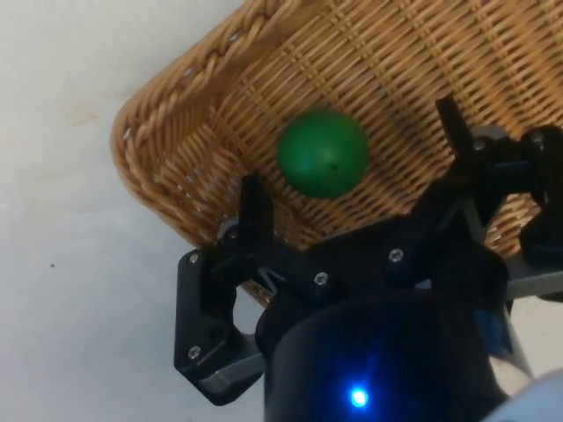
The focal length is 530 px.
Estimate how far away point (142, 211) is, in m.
0.334
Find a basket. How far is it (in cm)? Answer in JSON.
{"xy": [159, 158], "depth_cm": 25.0}
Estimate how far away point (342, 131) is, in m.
0.248
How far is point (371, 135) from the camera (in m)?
0.279
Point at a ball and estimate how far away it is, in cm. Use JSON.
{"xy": [323, 152], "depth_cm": 24.6}
